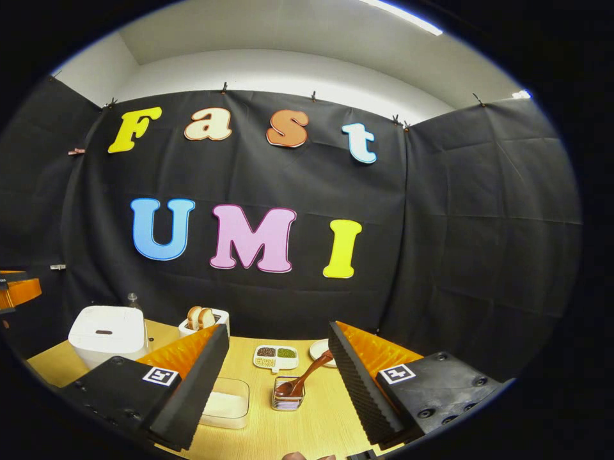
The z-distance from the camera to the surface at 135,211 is 66.1 cm.
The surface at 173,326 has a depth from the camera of 73.7 cm.
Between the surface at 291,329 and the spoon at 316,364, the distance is 50.6 cm.
